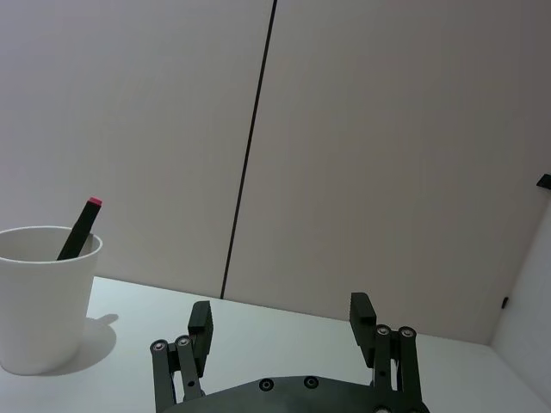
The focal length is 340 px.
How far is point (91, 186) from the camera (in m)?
0.46
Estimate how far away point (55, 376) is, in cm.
31.1
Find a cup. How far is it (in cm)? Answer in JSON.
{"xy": [45, 292], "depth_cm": 27.9}
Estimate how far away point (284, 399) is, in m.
0.10
